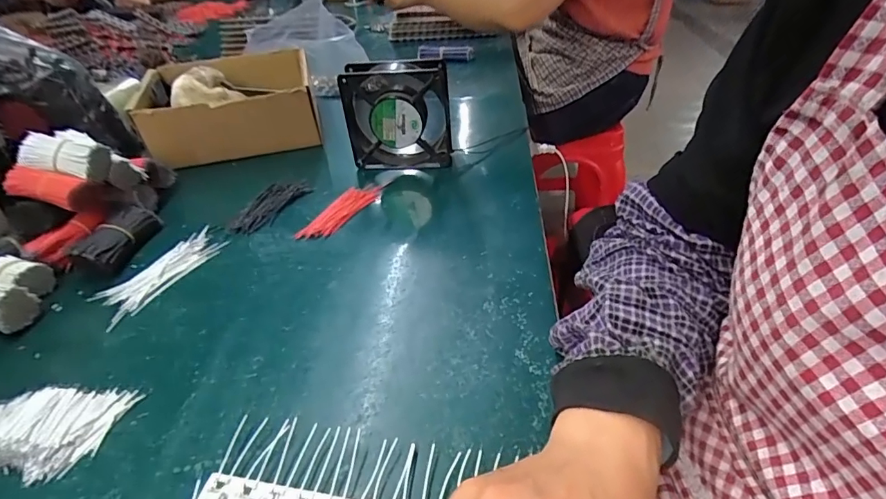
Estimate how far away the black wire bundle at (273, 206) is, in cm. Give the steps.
Endpoints: (231, 233), (300, 182)
Physical size ≈ 9.7 cm
Apparent size = √((300 − 231)² + (233 − 182)²) = 86 px
Focal length ≈ 470 px
Distance from the camera = focal length × physical size ÷ apparent size = 470 × 9.7 ÷ 86 = 53.0 cm
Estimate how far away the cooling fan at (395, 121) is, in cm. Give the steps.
Endpoints: (343, 112), (450, 112)
Physical size ≈ 13.0 cm
Apparent size = 450 − 343 = 107 px
Distance from the camera = focal length × physical size ÷ apparent size = 470 × 13.0 ÷ 107 = 57.1 cm
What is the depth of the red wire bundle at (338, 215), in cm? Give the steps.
Endpoints: (305, 238), (374, 185)
Physical size ≈ 9.6 cm
Apparent size = √((374 − 305)² + (238 − 185)²) = 87 px
Distance from the camera = focal length × physical size ÷ apparent size = 470 × 9.6 ÷ 87 = 51.9 cm
